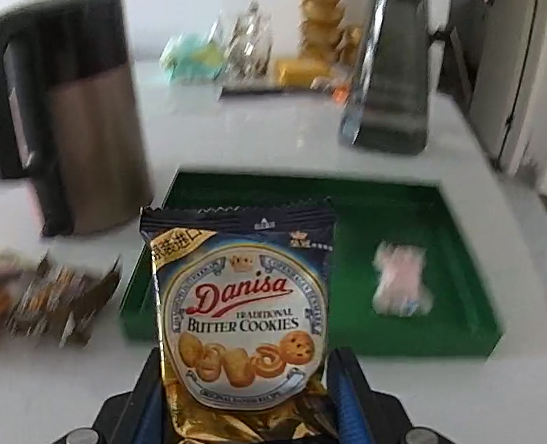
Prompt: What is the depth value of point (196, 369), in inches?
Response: 4.0

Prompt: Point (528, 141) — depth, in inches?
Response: 86.8

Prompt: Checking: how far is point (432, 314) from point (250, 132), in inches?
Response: 15.4

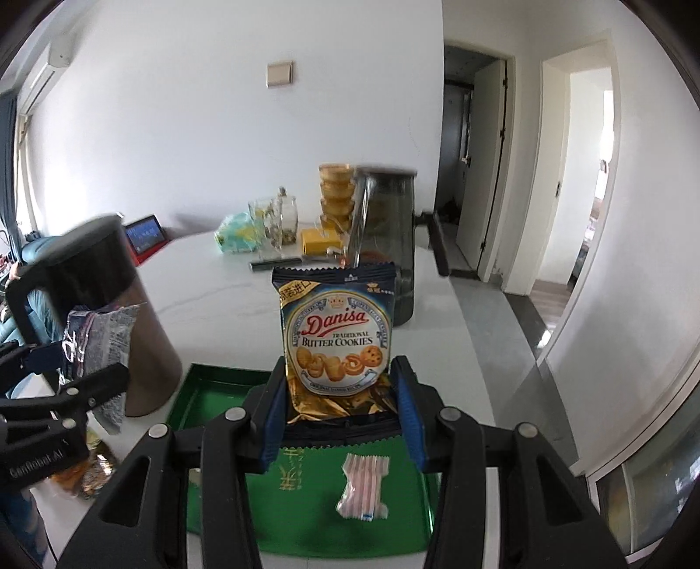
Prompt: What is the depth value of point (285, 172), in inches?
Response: 30.7

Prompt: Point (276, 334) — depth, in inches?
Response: 16.8

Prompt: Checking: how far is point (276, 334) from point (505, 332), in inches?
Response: 68.0

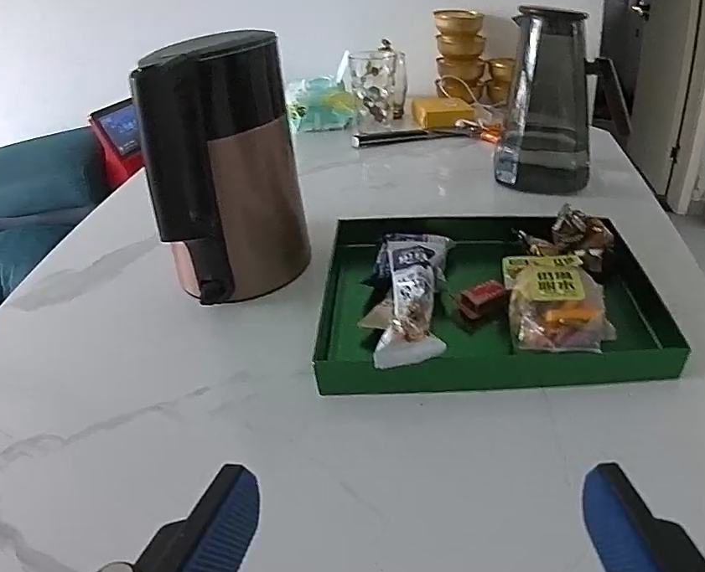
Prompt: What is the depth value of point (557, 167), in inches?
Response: 24.7

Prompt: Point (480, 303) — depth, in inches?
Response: 17.2

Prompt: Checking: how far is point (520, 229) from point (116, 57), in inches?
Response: 44.8

